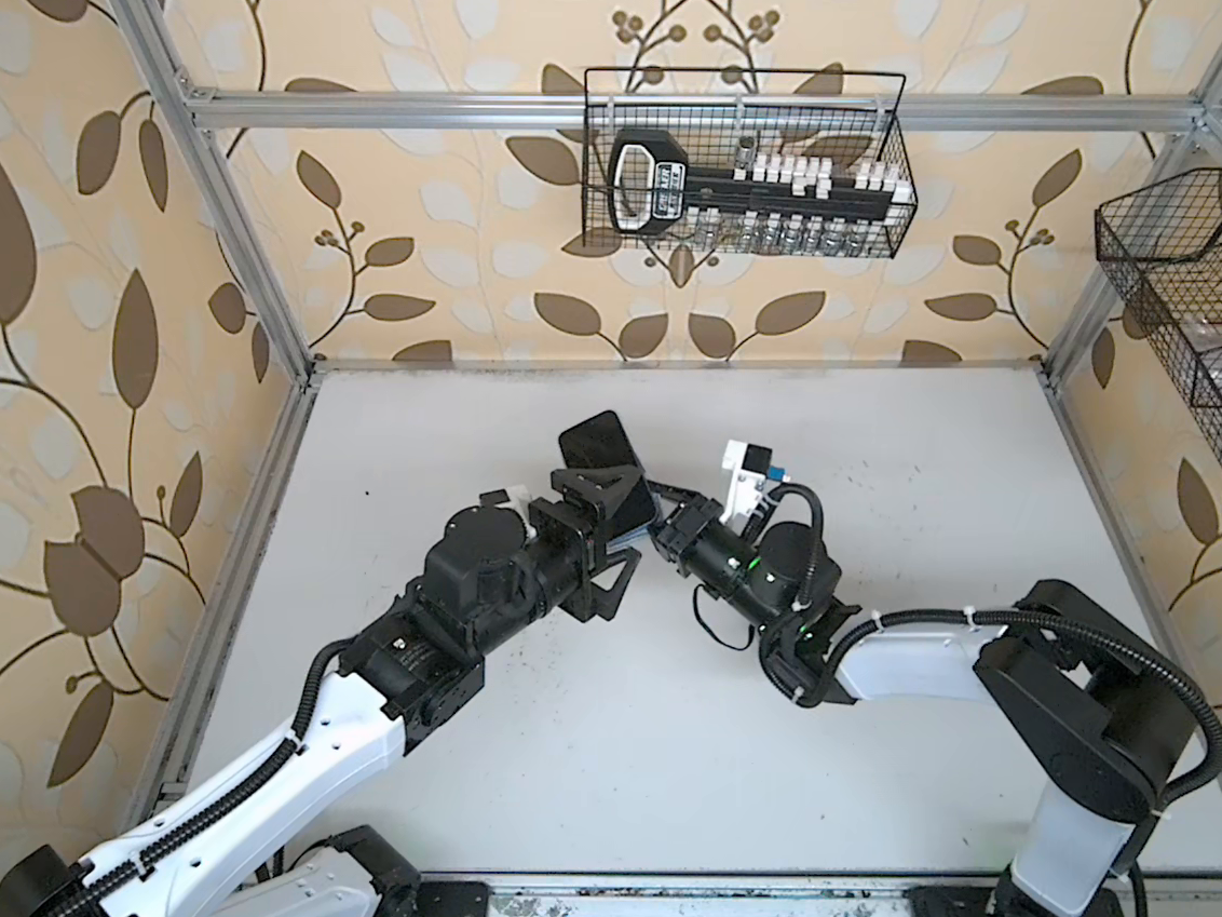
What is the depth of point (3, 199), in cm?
70.6
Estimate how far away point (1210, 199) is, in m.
0.943
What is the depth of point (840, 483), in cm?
109.8
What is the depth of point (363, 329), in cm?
122.3
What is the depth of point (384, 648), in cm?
56.1
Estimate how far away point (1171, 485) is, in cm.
101.0
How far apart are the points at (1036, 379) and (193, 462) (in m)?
1.195
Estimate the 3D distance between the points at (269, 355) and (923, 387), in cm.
99.5
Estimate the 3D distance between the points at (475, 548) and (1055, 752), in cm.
39.3
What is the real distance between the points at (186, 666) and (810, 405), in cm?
91.1
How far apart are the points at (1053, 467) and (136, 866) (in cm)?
111.0
